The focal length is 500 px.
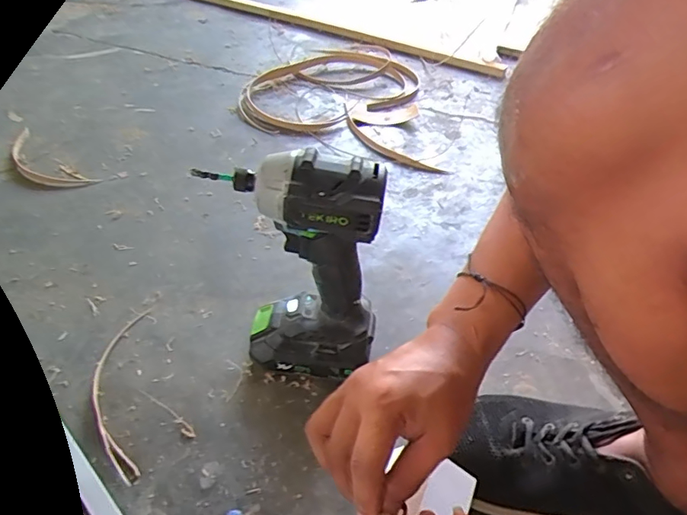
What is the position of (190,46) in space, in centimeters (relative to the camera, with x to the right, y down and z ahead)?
(-35.1, -48.5, 115.5)

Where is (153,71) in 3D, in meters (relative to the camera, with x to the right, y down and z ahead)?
(-0.396, -0.388, 1.048)

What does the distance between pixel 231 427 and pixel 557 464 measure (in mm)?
288

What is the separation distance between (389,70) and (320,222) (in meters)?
0.759

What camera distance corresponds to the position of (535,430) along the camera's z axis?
437 millimetres

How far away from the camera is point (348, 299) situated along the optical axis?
0.469 metres

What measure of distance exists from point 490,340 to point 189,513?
0.289m

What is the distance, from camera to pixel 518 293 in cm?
34.7

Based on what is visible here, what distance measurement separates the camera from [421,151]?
85.6 centimetres

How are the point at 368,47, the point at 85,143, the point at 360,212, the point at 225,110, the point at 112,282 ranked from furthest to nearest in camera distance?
1. the point at 368,47
2. the point at 225,110
3. the point at 85,143
4. the point at 112,282
5. the point at 360,212

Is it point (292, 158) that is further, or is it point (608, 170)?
point (292, 158)

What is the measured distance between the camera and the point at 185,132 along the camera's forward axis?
86.1 centimetres

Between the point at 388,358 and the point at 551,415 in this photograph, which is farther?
the point at 551,415

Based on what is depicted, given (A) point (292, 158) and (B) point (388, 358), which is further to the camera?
(A) point (292, 158)

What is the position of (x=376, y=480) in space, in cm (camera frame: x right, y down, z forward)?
(2.0, 13.3, 29.9)

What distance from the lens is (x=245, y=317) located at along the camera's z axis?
22.38 inches

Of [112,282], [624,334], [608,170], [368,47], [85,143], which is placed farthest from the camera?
[368,47]

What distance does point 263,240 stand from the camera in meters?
0.664

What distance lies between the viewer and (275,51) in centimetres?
115.1

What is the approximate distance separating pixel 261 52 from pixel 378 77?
0.290 meters

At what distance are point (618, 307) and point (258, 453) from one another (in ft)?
1.171

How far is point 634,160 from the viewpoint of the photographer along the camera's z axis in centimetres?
16.5

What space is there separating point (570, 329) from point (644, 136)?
47.0cm
